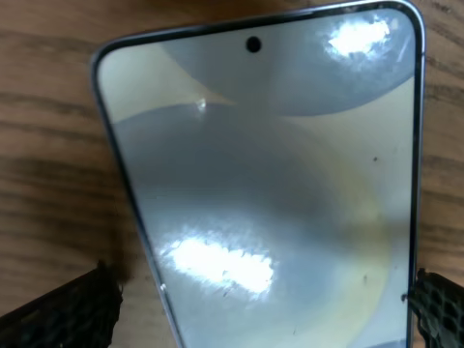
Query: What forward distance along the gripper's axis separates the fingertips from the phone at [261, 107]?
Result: 0.6 cm
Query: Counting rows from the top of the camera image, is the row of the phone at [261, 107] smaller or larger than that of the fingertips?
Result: smaller
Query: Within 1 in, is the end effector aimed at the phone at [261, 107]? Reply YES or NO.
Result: NO
